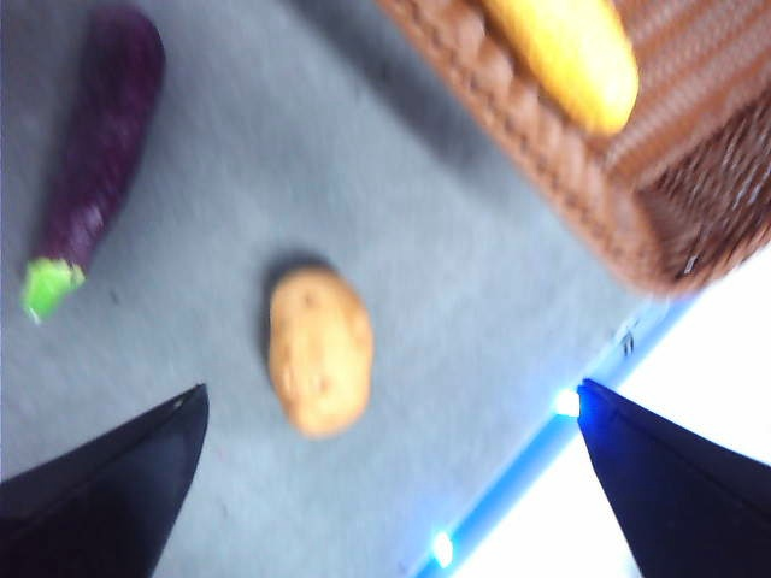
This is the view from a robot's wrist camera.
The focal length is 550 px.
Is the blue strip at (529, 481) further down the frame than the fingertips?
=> Yes.
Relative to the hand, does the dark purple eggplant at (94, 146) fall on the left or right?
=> That's left.
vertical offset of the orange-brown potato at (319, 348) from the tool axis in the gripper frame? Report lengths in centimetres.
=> Move the gripper 5.9cm down.
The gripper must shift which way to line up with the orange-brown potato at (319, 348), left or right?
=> I'm going with left.
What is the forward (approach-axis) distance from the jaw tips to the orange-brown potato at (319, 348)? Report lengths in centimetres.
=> 14.6cm more.
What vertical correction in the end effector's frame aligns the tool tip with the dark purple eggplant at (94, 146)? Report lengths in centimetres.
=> It's 4.2cm up in the gripper's frame.
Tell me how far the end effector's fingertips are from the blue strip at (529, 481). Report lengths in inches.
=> Looks like 11.3in.
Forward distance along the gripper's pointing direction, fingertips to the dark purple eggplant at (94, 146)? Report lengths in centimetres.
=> Around 17.8cm to go.
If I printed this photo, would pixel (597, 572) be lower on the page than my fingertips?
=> Yes.
